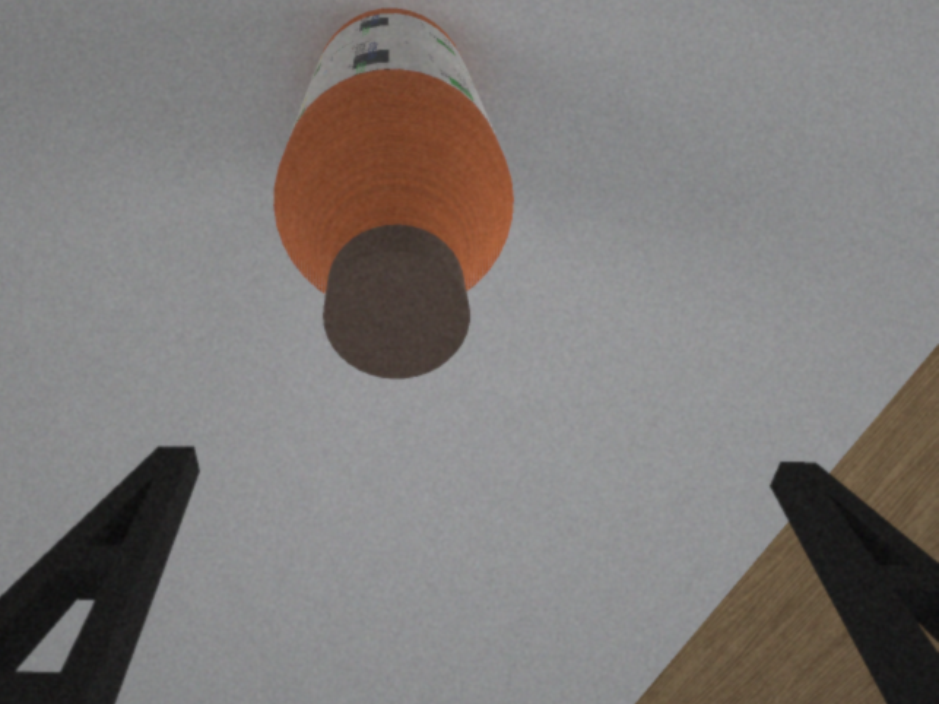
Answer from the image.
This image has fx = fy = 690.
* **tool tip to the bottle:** 8.4cm
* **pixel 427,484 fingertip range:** 33.6cm
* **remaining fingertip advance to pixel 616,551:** 24.4cm
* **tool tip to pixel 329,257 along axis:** 7.5cm
